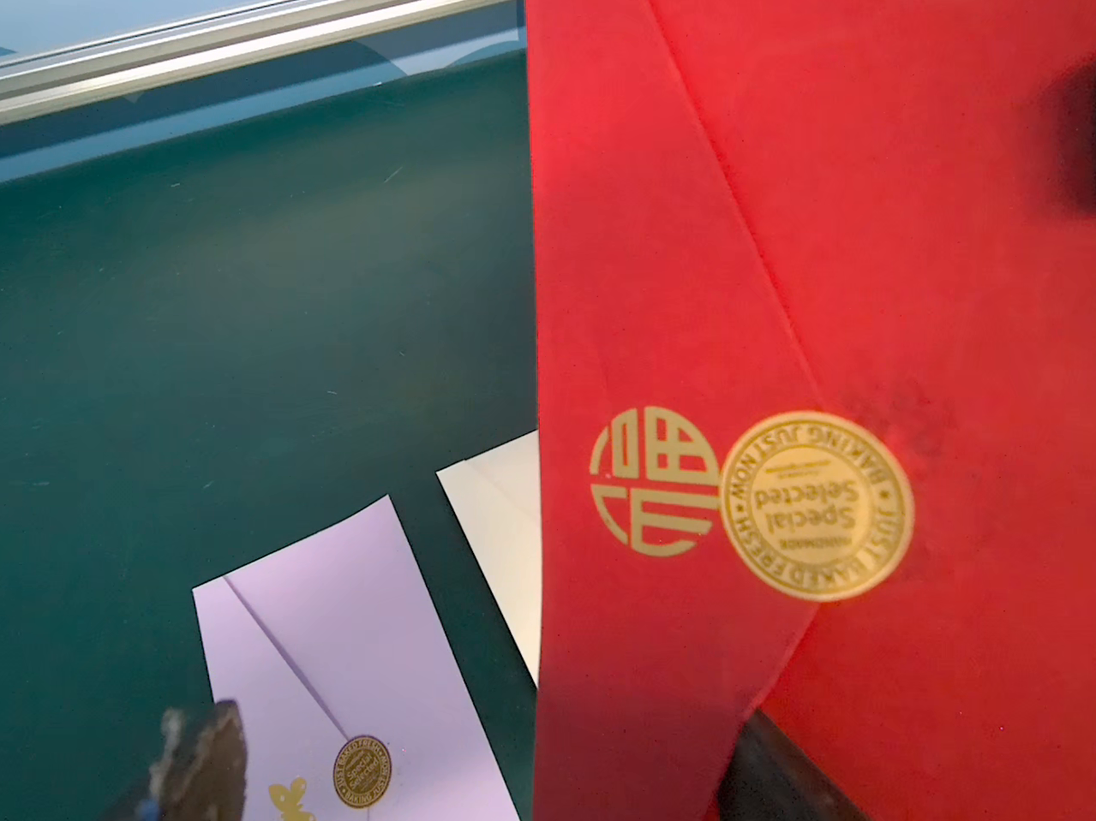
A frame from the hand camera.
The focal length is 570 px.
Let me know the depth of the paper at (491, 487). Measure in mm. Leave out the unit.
314
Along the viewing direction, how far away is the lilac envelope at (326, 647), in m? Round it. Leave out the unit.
0.28
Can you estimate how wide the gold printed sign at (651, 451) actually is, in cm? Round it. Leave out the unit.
2
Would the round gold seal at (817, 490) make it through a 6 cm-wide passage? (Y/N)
Y
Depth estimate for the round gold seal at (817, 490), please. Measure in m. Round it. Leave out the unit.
0.09
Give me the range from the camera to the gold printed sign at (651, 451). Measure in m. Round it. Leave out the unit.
0.10
